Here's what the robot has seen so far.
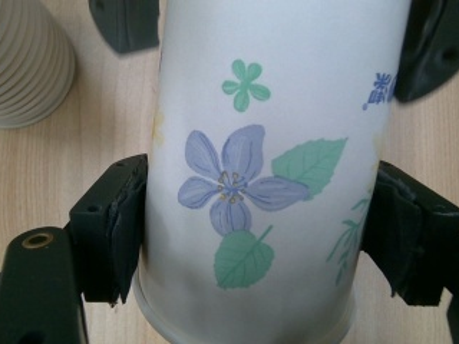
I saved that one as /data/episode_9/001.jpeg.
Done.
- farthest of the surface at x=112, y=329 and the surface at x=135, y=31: the surface at x=112, y=329
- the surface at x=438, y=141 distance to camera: 18.7 cm
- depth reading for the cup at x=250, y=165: 6.3 cm
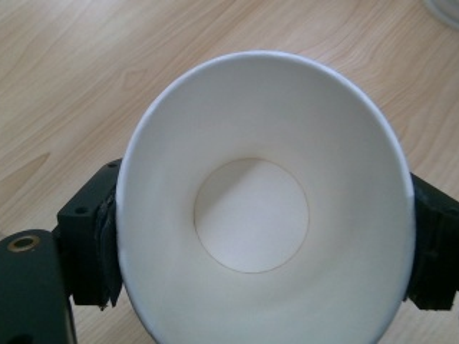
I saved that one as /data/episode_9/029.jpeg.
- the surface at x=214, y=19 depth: 22.5 cm
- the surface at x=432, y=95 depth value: 21.8 cm
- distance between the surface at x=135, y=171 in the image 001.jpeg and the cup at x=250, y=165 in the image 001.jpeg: 3.7 cm
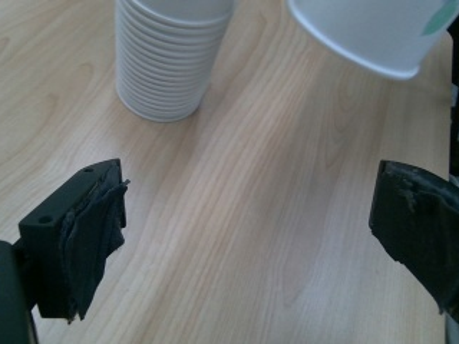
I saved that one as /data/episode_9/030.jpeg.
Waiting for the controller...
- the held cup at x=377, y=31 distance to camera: 12.0 cm
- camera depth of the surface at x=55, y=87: 23.5 cm
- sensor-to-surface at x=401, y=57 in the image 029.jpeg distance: 22.5 cm
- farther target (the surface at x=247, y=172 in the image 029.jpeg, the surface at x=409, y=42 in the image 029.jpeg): the surface at x=409, y=42 in the image 029.jpeg
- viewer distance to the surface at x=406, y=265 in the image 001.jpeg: 7.2 cm
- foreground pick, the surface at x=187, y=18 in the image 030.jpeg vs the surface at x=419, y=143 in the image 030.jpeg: the surface at x=187, y=18 in the image 030.jpeg
